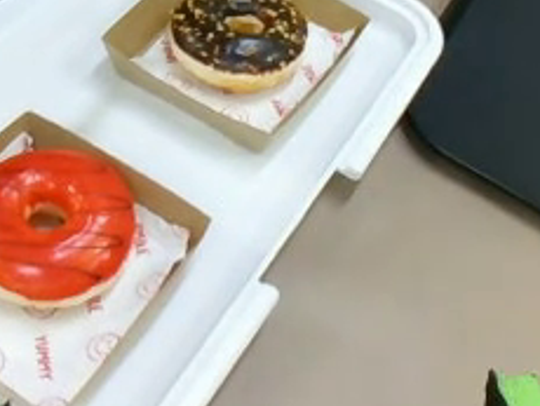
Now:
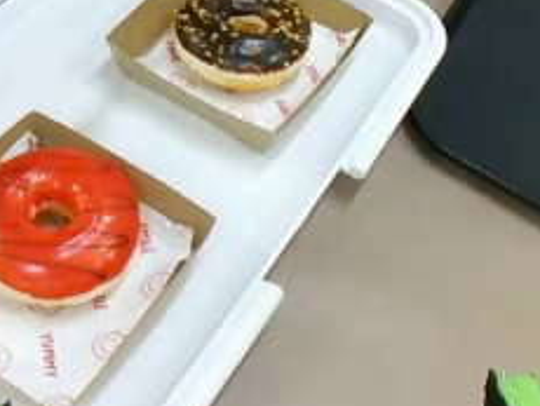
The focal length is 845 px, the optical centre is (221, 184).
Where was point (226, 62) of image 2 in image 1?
[222, 62]
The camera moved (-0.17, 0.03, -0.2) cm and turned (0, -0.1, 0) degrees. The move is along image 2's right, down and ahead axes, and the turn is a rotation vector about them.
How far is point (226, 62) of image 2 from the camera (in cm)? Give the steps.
Same point in image 1: (222, 62)
Lens distortion: small
With the camera's turn undone = (222, 62) rotated by (0, 0.1, 0) degrees = (223, 62)
Disparity in x = 223 - 226 = -3 px, too small to triangulate
Depth ≈ 54.9 cm
